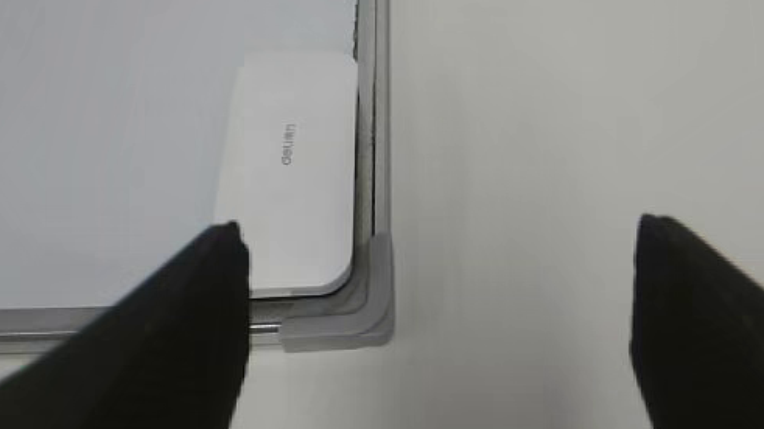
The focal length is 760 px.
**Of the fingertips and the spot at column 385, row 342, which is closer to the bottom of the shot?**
the spot at column 385, row 342

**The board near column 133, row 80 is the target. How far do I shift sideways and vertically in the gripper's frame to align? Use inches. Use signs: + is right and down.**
-6.3, 3.2

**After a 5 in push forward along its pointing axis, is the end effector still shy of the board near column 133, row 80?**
yes

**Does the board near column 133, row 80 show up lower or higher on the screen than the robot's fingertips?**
higher

